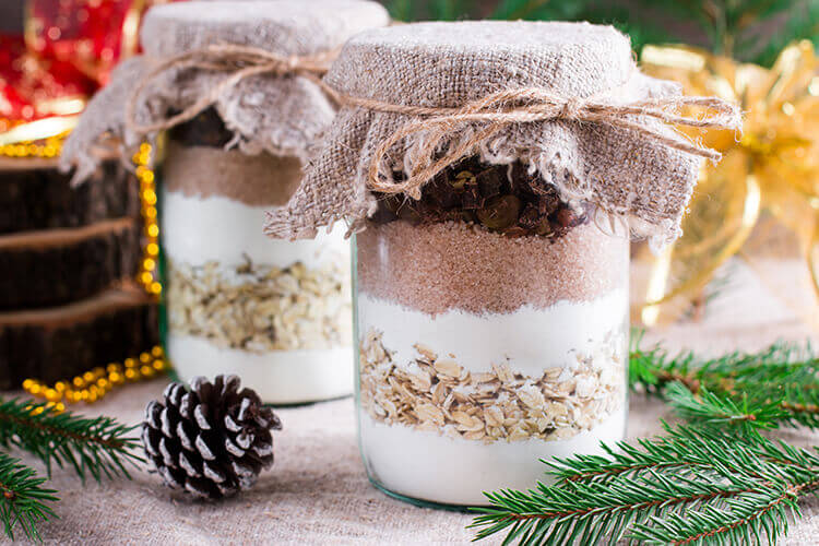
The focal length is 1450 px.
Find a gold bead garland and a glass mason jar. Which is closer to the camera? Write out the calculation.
Gold bead garland: at (149, 221), depth: about 70.6 cm
Glass mason jar: at (485, 334), depth: about 50.1 cm
Depths: 50.1 < 70.6
Answer: glass mason jar
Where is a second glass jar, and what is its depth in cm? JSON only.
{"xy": [249, 273], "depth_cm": 61.2}
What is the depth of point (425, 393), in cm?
51.2
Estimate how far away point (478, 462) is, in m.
0.511
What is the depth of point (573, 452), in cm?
51.6
